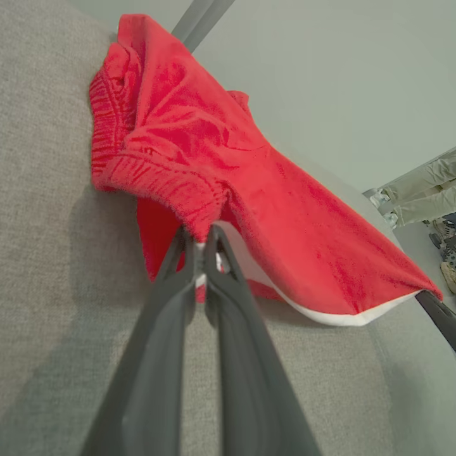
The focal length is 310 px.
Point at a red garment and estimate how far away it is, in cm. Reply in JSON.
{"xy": [182, 152], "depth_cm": 18.4}
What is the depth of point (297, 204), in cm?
25.9
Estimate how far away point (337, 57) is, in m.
0.66
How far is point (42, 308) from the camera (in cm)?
11.9
